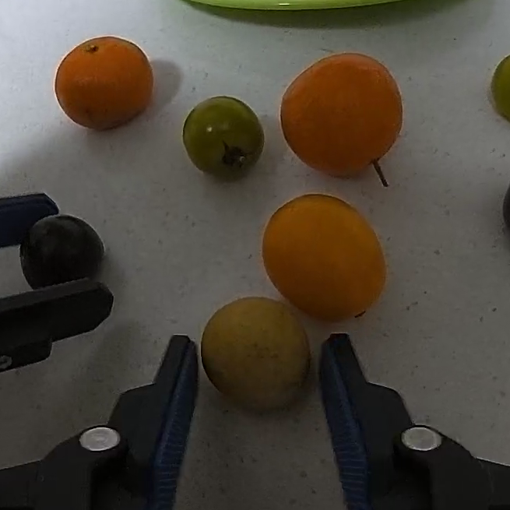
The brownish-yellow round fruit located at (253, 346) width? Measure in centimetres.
2.7

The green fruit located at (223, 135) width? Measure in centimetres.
2.8

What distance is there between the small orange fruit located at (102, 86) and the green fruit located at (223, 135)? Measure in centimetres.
6.0

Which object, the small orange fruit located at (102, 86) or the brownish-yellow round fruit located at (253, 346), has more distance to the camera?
small orange fruit

